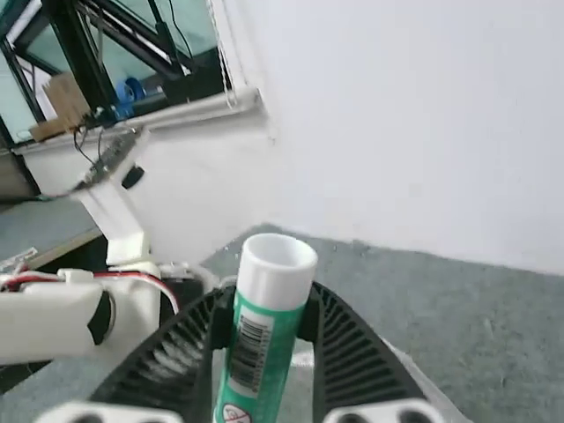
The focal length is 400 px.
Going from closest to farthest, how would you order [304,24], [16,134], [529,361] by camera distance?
1. [529,361]
2. [304,24]
3. [16,134]

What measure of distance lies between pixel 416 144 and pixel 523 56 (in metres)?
0.17

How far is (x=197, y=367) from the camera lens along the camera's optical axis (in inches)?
3.53

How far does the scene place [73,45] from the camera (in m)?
1.08

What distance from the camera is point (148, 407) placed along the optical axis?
0.254ft

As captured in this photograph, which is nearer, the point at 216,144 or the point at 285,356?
the point at 285,356

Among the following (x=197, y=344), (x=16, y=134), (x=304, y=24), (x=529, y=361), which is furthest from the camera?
(x=16, y=134)

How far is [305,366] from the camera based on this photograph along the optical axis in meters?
0.44

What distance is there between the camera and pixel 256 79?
68.3 cm

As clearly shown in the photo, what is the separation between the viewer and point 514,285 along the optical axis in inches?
18.53

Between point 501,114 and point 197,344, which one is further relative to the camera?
point 501,114

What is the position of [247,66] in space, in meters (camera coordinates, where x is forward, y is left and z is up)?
(0.681, 0.073, 0.249)

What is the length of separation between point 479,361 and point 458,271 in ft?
0.48

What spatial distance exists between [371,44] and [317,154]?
20.7cm

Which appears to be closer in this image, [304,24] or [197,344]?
[197,344]

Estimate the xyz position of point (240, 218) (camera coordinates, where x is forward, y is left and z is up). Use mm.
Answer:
(929, 116, -14)

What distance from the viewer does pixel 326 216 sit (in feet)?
2.38

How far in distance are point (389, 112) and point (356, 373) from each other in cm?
50.0

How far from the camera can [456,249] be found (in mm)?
561

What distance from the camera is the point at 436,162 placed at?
53.2 centimetres

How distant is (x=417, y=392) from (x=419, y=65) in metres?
0.47

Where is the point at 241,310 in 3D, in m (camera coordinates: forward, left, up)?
(0.117, 0.014, -0.029)

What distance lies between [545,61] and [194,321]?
1.436ft
